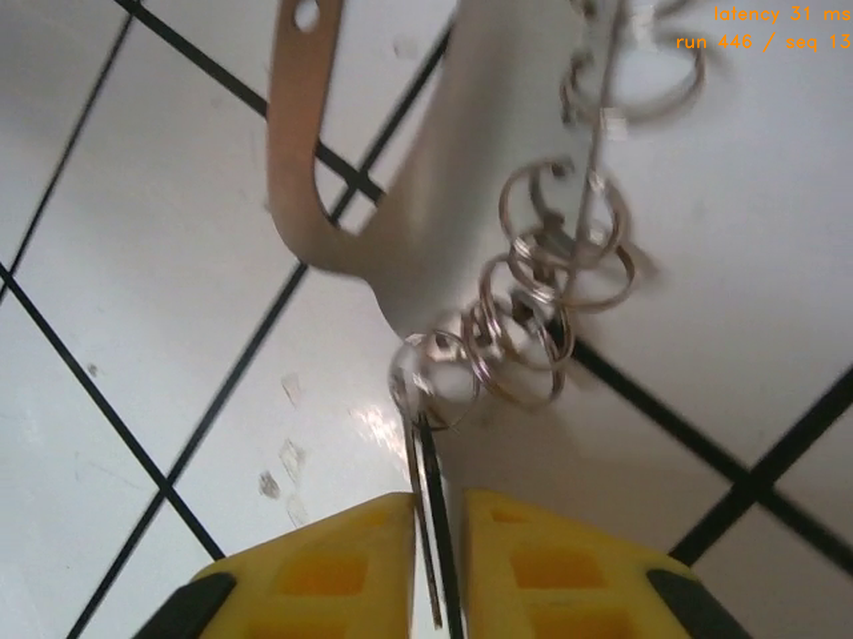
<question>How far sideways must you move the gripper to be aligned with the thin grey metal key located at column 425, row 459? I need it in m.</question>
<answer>left: 0.002</answer>
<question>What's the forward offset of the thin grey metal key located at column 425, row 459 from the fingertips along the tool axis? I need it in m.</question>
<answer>0.018</answer>
